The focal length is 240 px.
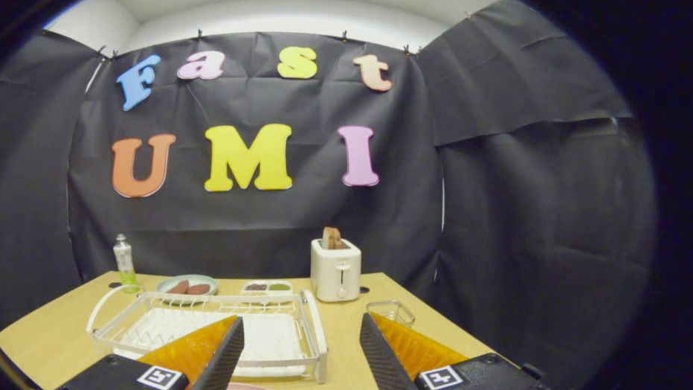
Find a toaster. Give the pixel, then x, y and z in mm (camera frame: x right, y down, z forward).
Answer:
(335, 270), at (-24, 226, 602)

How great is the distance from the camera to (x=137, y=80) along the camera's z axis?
69.2 centimetres

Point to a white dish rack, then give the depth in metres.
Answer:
(270, 338), 0.370 metres

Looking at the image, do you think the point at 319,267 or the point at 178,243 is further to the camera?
the point at 178,243

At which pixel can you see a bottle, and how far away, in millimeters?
(124, 260), 448 millimeters

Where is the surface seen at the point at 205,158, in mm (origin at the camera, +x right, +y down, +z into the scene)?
(-539, -184, 815)

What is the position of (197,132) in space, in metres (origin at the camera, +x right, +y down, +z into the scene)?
(-0.584, -0.315, 0.809)

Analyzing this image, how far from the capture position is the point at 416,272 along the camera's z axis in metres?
1.076

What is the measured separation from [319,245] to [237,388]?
0.525 m

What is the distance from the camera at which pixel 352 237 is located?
100.1 cm

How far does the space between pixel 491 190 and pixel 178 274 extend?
130.8 cm

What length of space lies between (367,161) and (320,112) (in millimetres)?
331

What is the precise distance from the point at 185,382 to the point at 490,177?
3.446 feet

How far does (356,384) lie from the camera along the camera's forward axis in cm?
25.2

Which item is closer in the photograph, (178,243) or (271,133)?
(178,243)

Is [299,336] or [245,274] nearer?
[299,336]

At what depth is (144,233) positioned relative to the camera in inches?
26.88

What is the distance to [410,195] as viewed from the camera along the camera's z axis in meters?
1.103

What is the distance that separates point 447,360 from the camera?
7.4 centimetres

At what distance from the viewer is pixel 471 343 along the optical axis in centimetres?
35.2
